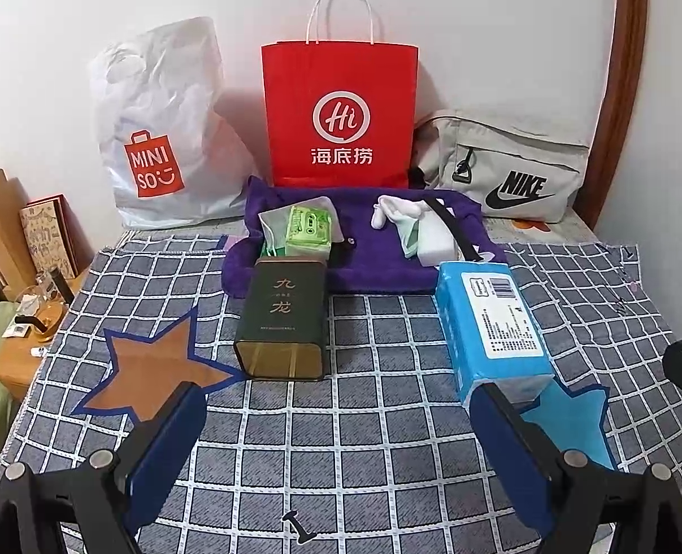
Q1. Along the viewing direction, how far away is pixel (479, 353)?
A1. 29.0 centimetres

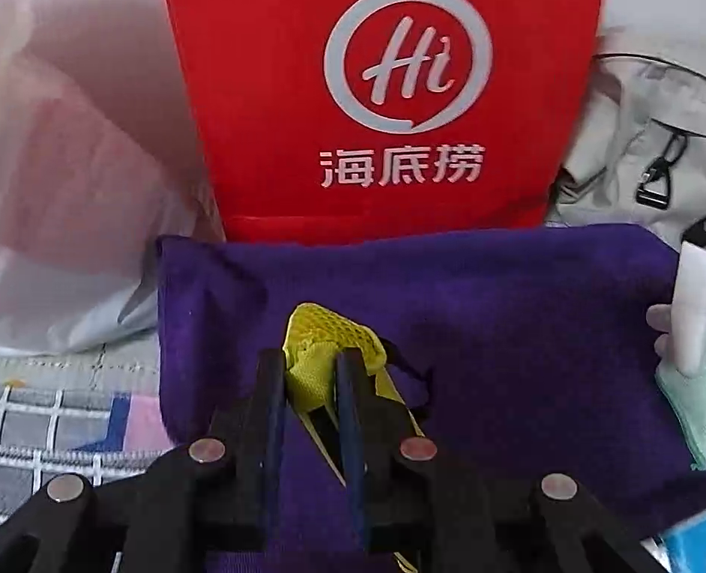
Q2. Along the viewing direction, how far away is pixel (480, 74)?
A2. 21.4 centimetres

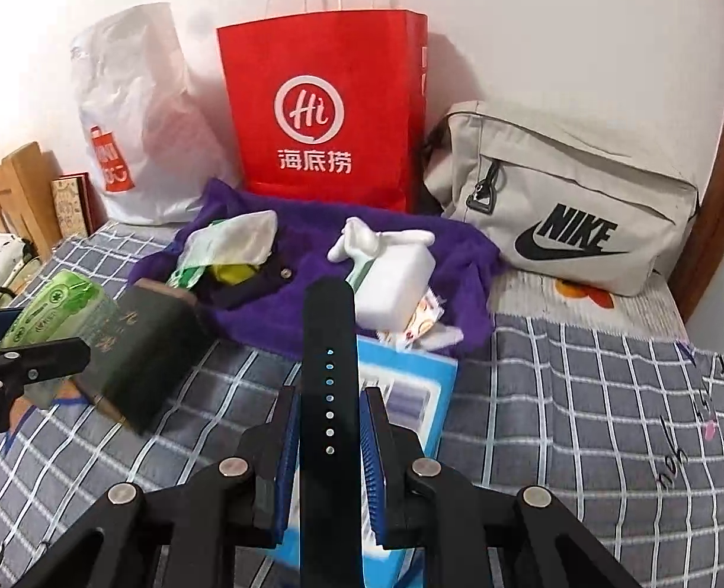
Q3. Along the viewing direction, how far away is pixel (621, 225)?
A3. 33.1 centimetres

